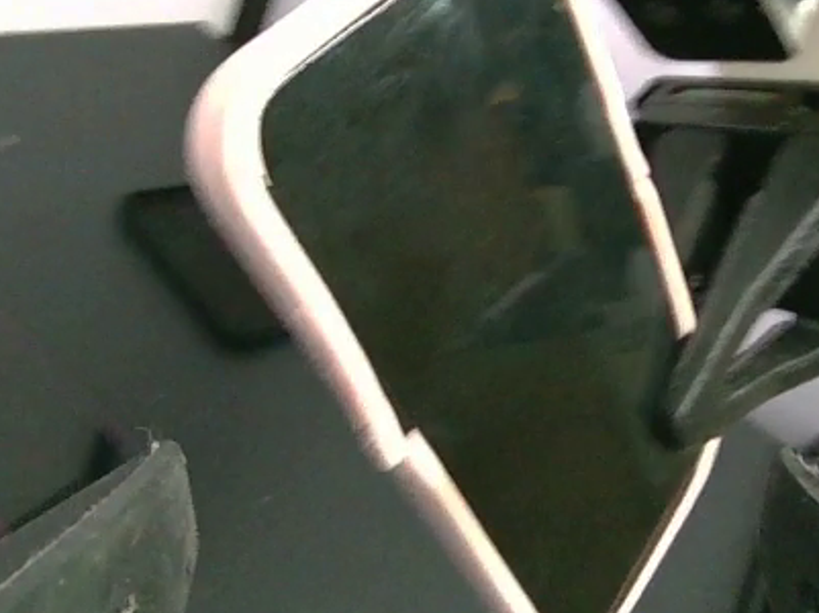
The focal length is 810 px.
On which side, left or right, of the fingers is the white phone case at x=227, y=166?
Left.
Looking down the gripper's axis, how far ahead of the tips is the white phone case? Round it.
0.02 m.
